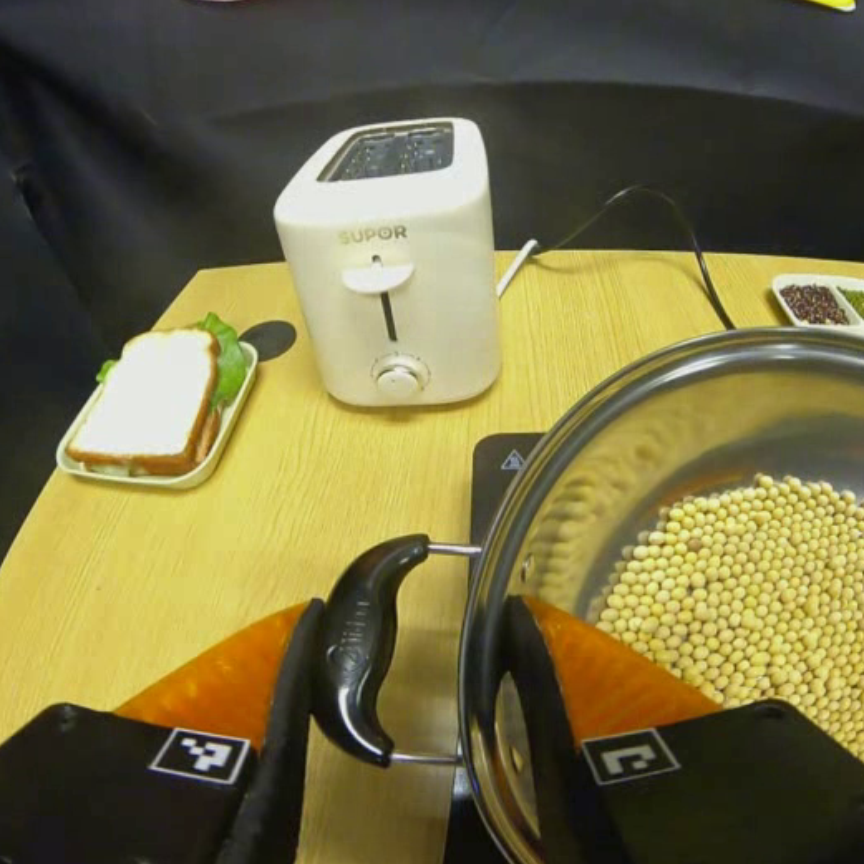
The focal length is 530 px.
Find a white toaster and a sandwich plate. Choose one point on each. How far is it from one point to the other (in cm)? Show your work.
White toaster: pixel (380, 209), depth ≈ 25.5 cm
Sandwich plate: pixel (72, 466), depth ≈ 30.3 cm
Difference across the image ≈ 27.8 cm
Depth difference = 30.3 - 25.5 = 4.8 cm
Distance = √(difference across the image² + depth difference²) = √(27.8² + 4.8²) = 28.2 cm
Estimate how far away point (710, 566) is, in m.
0.189
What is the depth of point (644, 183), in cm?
50.6
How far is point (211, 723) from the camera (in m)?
0.076
